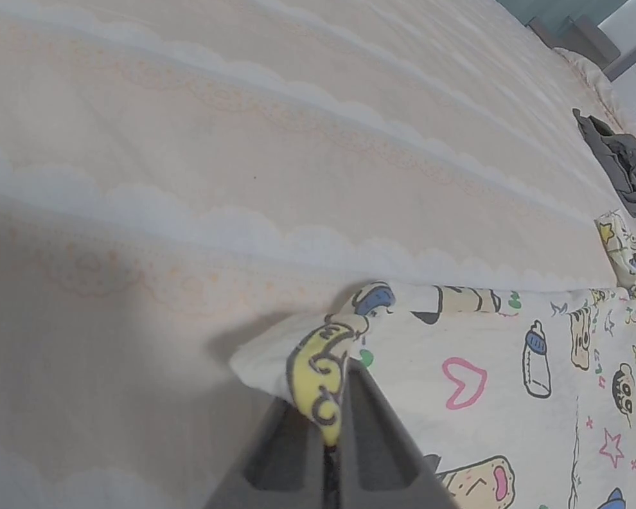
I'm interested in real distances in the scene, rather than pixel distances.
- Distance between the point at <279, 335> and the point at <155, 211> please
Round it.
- 5 centimetres.
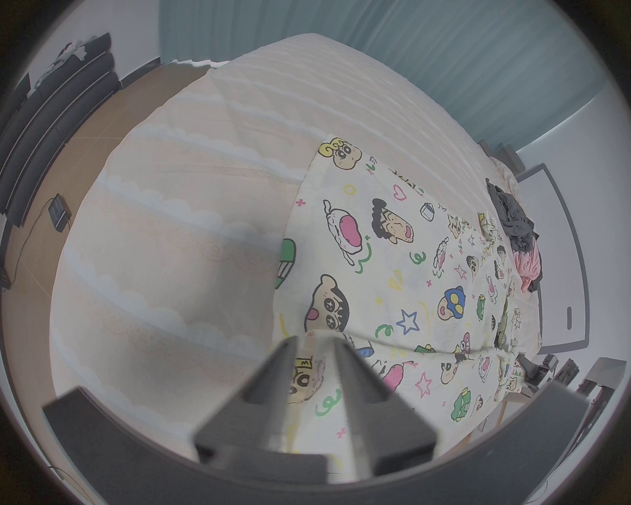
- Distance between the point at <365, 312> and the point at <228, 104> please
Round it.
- 28 centimetres.
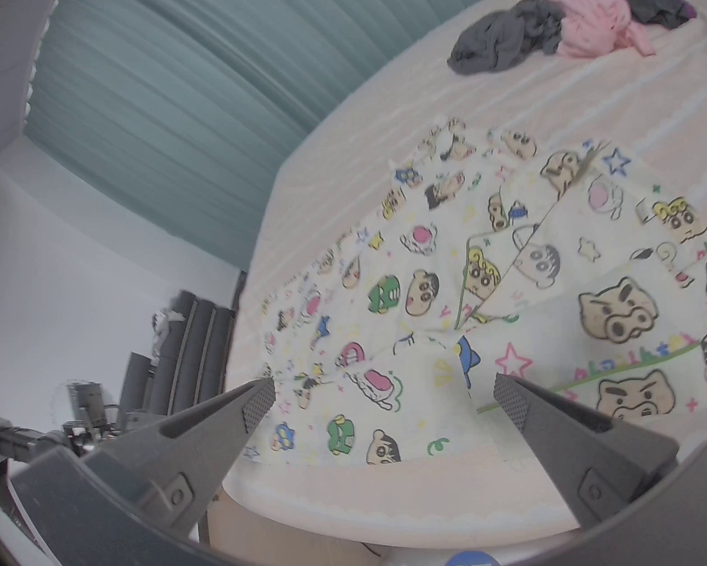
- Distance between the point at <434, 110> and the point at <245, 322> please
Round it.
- 68 centimetres.
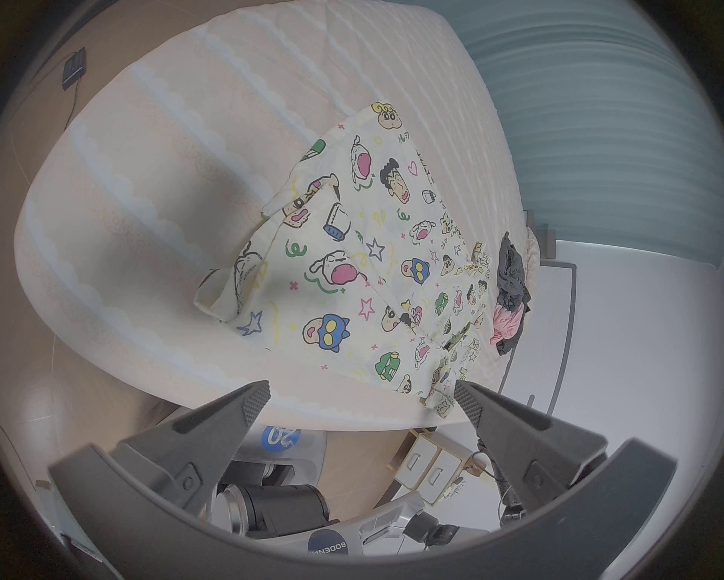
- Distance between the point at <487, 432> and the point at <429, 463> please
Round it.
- 151 centimetres.
